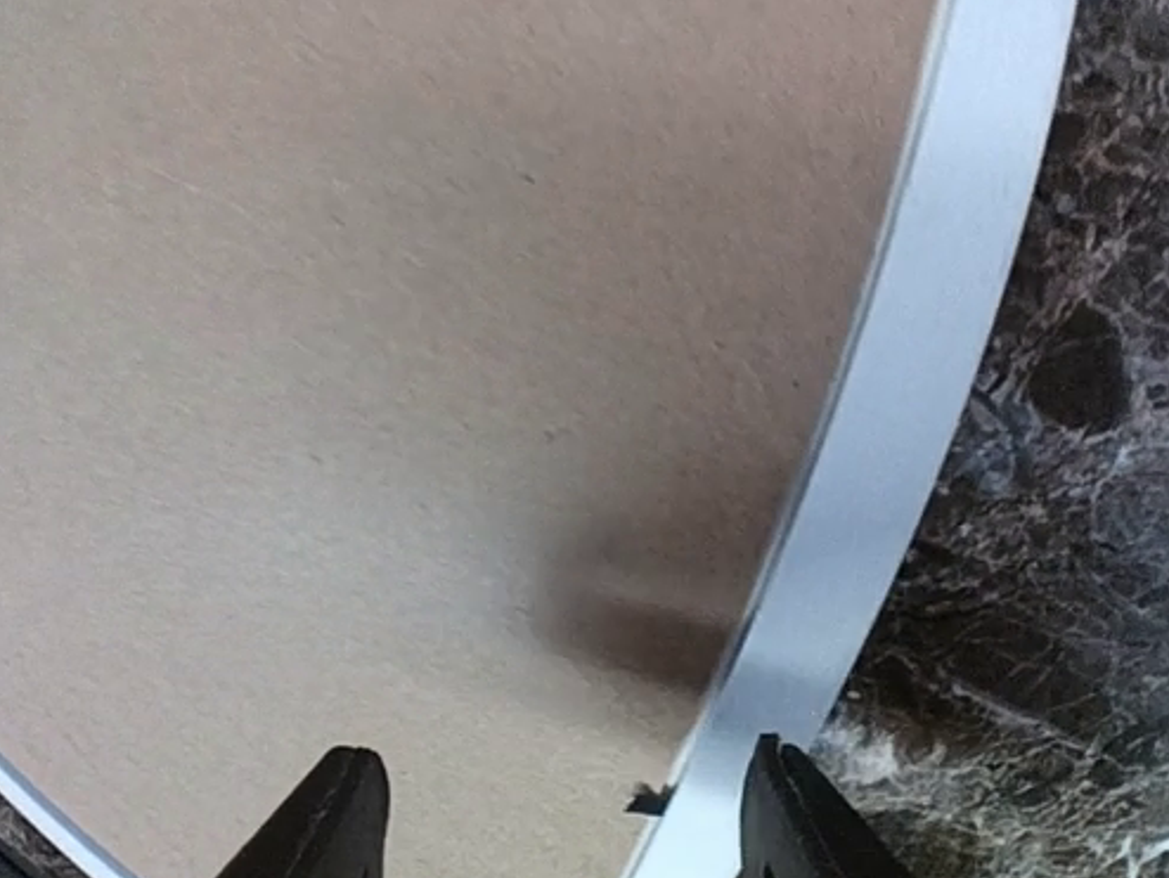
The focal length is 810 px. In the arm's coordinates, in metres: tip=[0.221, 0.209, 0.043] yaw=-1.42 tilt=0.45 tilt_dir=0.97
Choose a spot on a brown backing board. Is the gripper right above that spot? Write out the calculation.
Brown backing board: at (358, 214)
Going straight down, the gripper lands at: (629, 677)
Gap right in the picture ≈ -0.045 m
Gap up in the picture ≈ 0.073 m
Picture right, in the arm's axes = (cos(yaw), sin(yaw)) = (cos(-1.42), sin(-1.42)) = (0.150, -0.989)
Picture up, in the arm's axes = (-sin(yaw), cos(yaw)) = (0.989, 0.150)
Move = gap right × picture right + gap up × picture up = -0.045 × (0.150, -0.989) + 0.073 × (0.989, 0.150) = (0.065, 0.055) m
Target = tip + move = (0.221, 0.209) + (0.065, 0.055) = (0.286, 0.264) m
Length of the move = √(0.065² + 0.055²) = 0.085 m
Lined up (within 0.02 m)? 0.085 ≥ 0.02, so no
